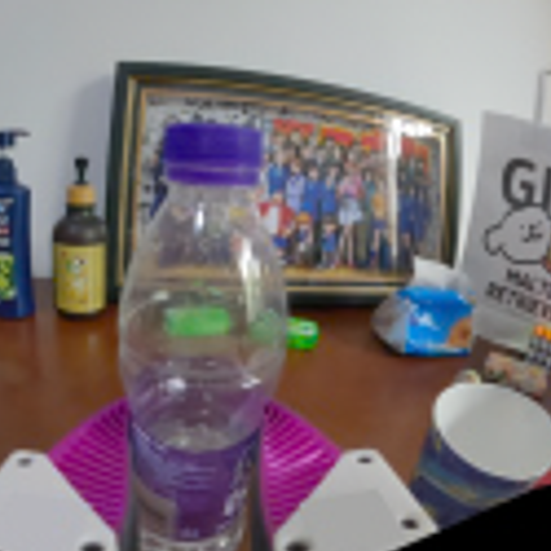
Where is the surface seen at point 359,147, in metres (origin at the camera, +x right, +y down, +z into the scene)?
(0.144, -0.204, 0.598)

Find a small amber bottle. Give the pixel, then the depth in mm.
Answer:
(85, 244), 416 mm

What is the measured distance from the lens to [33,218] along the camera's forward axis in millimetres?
516

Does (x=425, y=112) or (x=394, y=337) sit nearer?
(x=394, y=337)

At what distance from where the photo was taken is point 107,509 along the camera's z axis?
0.071 metres

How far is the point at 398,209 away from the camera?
63.4cm

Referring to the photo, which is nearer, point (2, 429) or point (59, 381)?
point (2, 429)

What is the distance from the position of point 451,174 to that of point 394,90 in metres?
0.186

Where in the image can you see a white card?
[548,244]

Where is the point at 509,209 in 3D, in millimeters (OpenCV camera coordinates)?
(374, -92, 512)

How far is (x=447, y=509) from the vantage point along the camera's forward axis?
0.162 m

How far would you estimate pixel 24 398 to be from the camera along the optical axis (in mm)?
277

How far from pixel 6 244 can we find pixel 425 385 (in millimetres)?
518

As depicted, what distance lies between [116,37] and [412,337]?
0.605m

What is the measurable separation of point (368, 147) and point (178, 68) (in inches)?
12.83

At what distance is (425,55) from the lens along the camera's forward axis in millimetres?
637

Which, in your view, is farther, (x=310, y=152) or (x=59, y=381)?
(x=310, y=152)

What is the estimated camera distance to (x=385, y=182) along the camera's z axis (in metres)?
0.620

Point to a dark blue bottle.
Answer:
(2,227)

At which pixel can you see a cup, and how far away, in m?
[491,447], 0.204 m

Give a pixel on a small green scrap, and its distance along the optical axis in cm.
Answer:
[306, 332], 46.9 cm

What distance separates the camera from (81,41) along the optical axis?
45.8 centimetres
